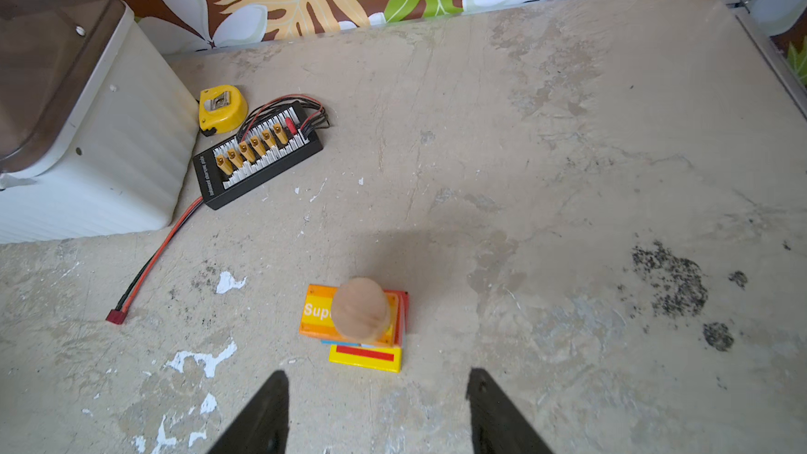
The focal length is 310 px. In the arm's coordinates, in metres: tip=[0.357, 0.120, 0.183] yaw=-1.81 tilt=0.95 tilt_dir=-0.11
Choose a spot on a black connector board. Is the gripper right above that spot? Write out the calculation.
Black connector board: at (219, 189)
Spot straight below the gripper: (411, 383)
Offset right in the picture ≈ -0.195 m
Offset up in the picture ≈ 0.176 m
Picture right, in the arm's axes = (cos(yaw), sin(yaw)) = (cos(-1.81), sin(-1.81)) = (-0.237, -0.972)
Picture up, in the arm's axes = (-sin(yaw), cos(yaw)) = (0.972, -0.237)
Move = offset right × picture right + offset up × picture up = -0.195 × (-0.237, -0.972) + 0.176 × (0.972, -0.237) = (0.217, 0.148) m
Goal = tip + move = (0.357, 0.120) + (0.217, 0.148) = (0.574, 0.268) m
Distance to move = √(0.217² + 0.148²) = 0.263 m
Lined up (within 0.02 m)? 0.263 ≥ 0.02, so no
